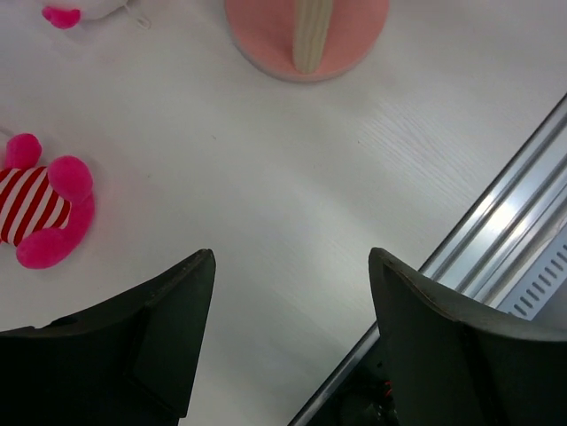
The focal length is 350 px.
[request] Looking through the wrist camera, on which side of the gripper would you not find the pink-legged toy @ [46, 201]: right or left?
A. right B. left
[reply] A. right
[request] If the pink-legged toy swapped spots with whatever lies at the centre of the frame, would the pink-legged toy head left or right?
A. left B. right
[reply] B. right
